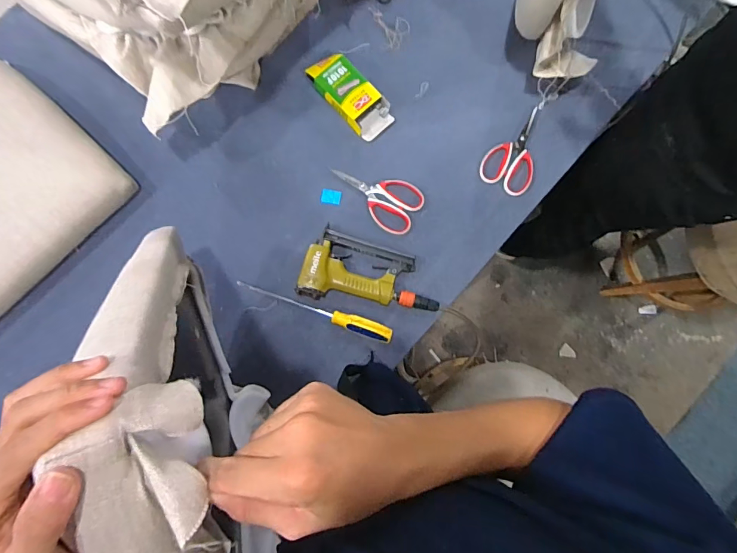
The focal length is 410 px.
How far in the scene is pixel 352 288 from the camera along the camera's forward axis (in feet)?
2.418

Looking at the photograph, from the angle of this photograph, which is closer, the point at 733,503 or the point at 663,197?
the point at 663,197

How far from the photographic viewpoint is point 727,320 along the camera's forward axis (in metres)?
1.563

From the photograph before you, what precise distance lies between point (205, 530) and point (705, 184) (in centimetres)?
82.3

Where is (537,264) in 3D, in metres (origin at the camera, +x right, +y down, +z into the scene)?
(0.649, -0.045, 1.564)

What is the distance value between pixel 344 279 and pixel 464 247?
0.780 feet

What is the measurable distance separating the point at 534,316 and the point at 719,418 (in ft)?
2.562

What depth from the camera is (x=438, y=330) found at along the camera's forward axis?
5.124 ft

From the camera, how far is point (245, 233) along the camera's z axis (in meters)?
0.770

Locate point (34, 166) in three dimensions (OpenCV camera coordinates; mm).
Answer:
(-564, -185, 690)

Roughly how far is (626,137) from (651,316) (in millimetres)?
1093

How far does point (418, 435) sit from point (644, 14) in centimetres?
101.7

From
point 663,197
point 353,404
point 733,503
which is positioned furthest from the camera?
point 733,503

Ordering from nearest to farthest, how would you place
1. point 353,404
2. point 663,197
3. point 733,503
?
1. point 353,404
2. point 663,197
3. point 733,503

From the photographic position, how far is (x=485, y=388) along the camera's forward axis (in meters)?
0.938

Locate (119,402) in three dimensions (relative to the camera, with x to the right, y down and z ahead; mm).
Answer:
(-141, 71, 230)

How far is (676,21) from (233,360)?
43.21 inches

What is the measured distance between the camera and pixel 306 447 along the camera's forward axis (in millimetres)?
230

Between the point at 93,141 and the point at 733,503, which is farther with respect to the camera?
the point at 733,503

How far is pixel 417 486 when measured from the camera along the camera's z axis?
27.4 centimetres

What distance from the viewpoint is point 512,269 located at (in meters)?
1.563

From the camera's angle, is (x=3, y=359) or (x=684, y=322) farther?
(x=684, y=322)

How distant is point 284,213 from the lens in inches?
30.48
